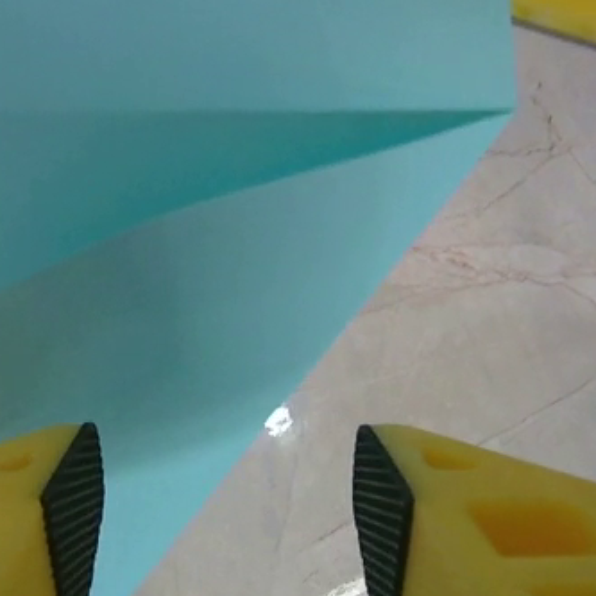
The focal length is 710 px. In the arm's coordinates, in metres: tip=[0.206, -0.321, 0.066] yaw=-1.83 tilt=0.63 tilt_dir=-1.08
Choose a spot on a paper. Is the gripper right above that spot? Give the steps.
Paper: at (204, 90)
Where the gripper would land: (104, 369)
Error right in the picture: about 0.016 m
Error up in the picture: about 0.054 m
Picture right, in the arm's axes = (cos(yaw), sin(yaw)) = (cos(-1.83), sin(-1.83)) = (-0.256, -0.967)
Picture up, in the arm's axes = (-sin(yaw), cos(yaw)) = (0.967, -0.256)
Move = error right * picture right + error up * picture up = 0.016 * (-0.256, -0.967) + 0.054 * (0.967, -0.256) = (0.048, -0.029) m
Goal = tip + move = (0.206, -0.321) + (0.048, -0.029) = (0.254, -0.350) m
Length of the move = sqrt(0.048^2 + (-0.029)^2) = 0.056 m
Lined up (within 0.02 m)? 0.056 >= 0.02, so no
